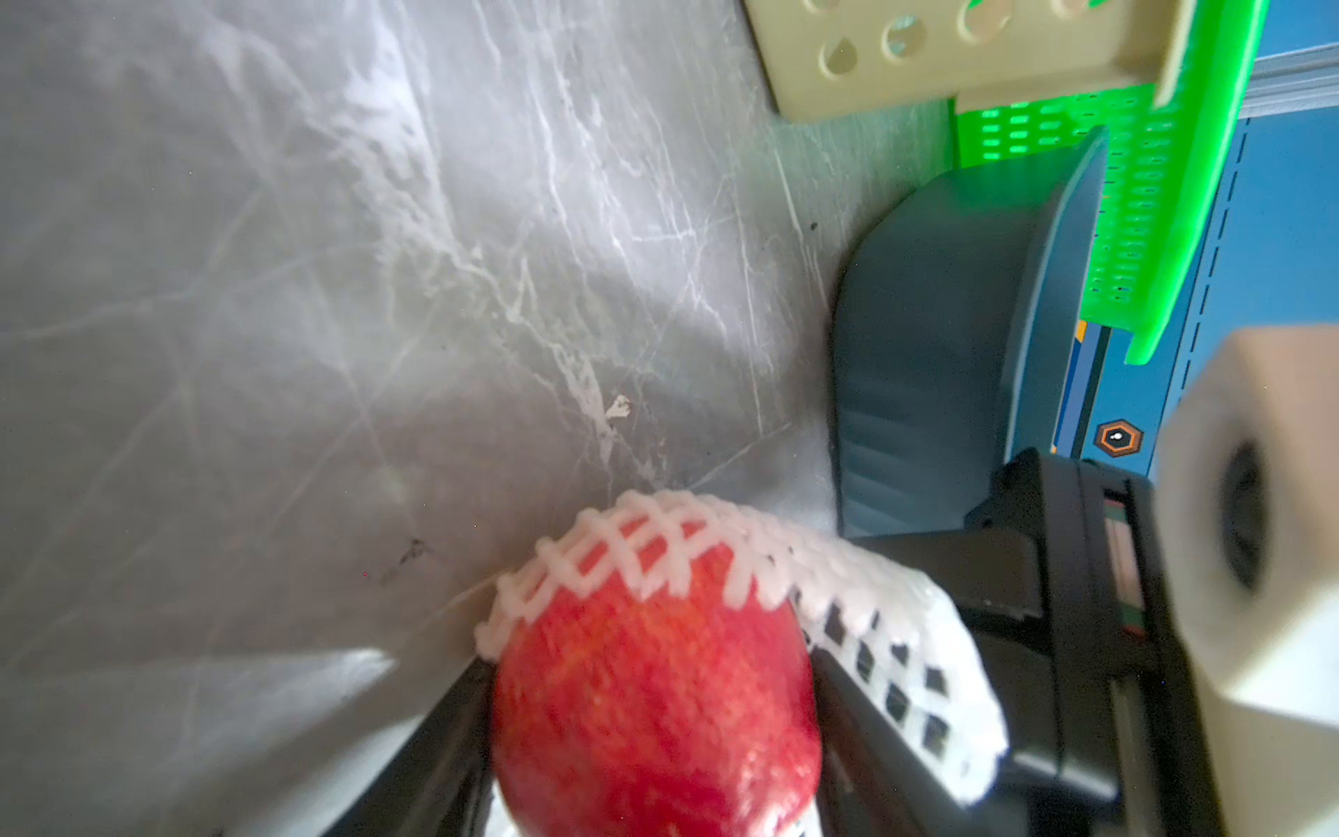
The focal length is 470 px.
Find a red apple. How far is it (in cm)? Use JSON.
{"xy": [657, 725], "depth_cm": 7.1}
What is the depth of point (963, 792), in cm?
8.9
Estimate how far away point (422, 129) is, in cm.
7.5
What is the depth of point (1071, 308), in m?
0.25
